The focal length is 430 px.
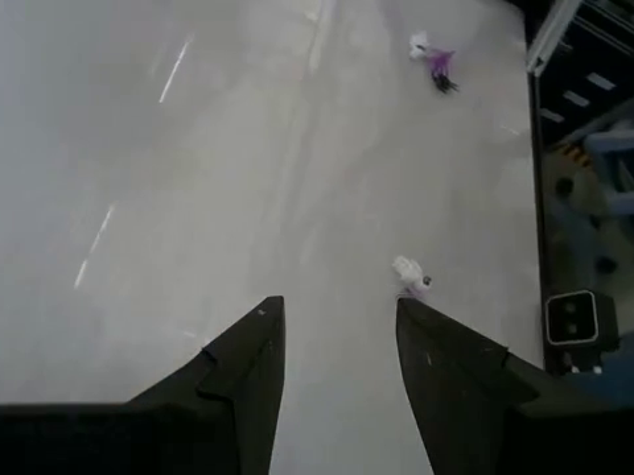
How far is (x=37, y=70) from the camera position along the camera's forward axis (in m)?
0.282

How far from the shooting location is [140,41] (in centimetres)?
32.1

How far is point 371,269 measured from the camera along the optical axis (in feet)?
1.095

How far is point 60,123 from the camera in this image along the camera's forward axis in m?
0.276

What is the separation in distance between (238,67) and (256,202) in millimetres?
120

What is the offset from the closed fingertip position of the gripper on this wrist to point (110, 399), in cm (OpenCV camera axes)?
(-12.3, 7.1, 12.6)

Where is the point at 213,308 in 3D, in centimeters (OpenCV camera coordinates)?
(-6.7, 4.6, 27.5)

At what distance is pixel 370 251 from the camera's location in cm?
33.9

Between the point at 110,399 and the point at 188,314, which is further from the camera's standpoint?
the point at 188,314

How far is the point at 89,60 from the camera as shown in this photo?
0.299 m

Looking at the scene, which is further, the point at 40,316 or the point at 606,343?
the point at 606,343

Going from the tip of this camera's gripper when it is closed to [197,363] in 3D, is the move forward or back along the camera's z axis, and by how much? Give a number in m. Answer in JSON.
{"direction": "back", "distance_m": 0.040}

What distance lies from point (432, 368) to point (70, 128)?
0.940 ft

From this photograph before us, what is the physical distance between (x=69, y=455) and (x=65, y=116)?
301mm

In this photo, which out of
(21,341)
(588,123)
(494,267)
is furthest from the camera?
(588,123)

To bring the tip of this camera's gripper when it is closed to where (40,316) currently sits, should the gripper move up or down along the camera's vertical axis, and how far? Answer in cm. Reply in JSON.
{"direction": "down", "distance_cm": 2.4}

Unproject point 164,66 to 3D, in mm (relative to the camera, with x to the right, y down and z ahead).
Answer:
(-116, -130, 322)

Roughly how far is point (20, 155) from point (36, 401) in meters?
0.149

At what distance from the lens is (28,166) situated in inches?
10.21

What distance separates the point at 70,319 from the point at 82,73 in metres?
0.173

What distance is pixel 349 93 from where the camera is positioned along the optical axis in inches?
15.27

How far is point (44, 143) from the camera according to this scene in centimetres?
26.8

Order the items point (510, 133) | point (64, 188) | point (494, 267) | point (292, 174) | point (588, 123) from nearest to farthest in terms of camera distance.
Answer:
point (64, 188), point (292, 174), point (494, 267), point (510, 133), point (588, 123)

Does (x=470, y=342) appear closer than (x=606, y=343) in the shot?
Yes

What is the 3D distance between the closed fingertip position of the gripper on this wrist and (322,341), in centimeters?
19.5

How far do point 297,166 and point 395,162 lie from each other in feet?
0.312

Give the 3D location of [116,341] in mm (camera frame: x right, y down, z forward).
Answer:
(-118, 61, 246)
